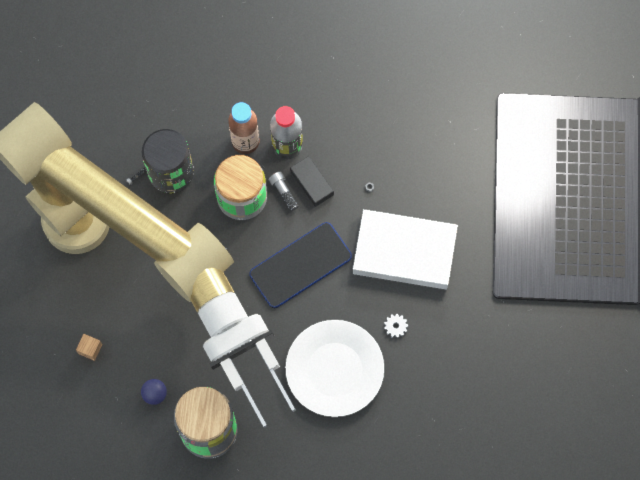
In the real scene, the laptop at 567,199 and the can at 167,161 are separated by 64 centimeters, point to point.
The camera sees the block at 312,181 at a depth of 282 centimeters.
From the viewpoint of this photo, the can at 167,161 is 274 centimeters away.
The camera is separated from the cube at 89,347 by 275 centimeters.
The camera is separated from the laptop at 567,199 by 282 centimeters.
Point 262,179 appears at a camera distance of 274 centimeters.
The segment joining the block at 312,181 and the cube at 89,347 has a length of 44 centimeters.
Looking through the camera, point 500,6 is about 293 centimeters away.
